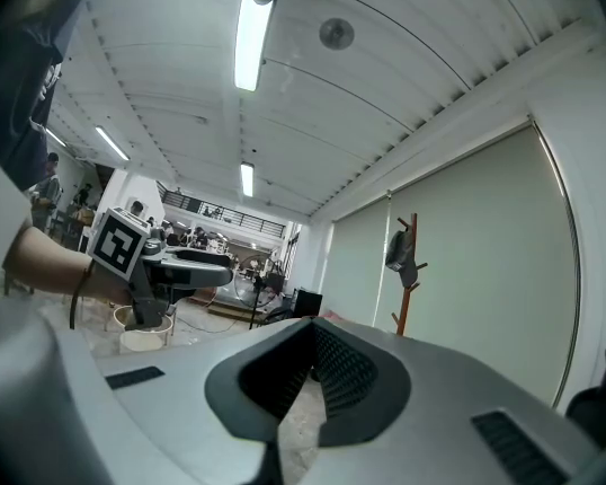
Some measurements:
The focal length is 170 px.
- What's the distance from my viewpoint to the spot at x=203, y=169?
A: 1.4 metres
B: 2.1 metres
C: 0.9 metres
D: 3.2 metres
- D
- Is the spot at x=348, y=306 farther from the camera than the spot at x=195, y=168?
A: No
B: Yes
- A
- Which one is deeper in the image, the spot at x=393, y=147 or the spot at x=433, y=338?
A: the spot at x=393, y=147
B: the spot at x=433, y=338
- A
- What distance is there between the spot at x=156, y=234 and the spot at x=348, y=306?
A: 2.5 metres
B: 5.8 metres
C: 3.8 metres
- A
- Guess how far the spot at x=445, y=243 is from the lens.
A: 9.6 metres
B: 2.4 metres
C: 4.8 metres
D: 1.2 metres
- D
